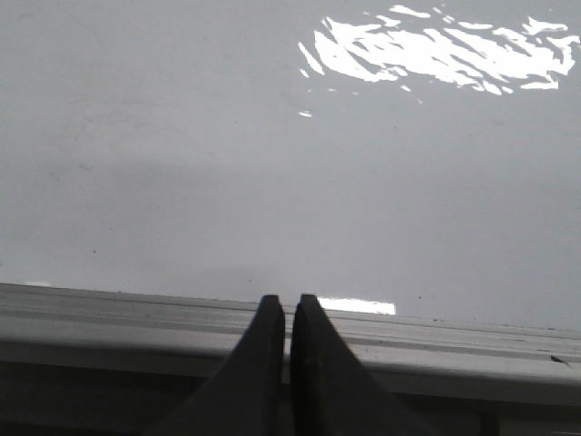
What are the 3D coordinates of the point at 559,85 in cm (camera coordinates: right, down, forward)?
(11.4, -4.9, 19.3)

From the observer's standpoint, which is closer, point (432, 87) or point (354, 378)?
point (354, 378)

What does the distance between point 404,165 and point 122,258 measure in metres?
0.118

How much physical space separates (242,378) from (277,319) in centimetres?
2.2

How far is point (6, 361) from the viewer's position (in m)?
0.170

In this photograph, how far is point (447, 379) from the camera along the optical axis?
0.172 meters

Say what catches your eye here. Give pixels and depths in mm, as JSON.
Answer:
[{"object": "board", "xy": [272, 181], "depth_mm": 181}]

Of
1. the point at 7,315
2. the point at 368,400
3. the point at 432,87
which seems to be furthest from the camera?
the point at 432,87

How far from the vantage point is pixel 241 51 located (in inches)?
7.41

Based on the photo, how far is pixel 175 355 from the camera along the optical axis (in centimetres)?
16.9

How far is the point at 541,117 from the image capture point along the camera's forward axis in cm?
18.7

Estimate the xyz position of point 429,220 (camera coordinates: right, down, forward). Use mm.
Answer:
(56, 8, 181)

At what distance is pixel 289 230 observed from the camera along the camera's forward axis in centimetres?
17.9

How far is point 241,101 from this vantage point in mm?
185

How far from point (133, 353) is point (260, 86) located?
11.6 centimetres

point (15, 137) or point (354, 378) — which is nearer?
point (354, 378)

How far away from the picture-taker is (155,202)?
7.03 inches
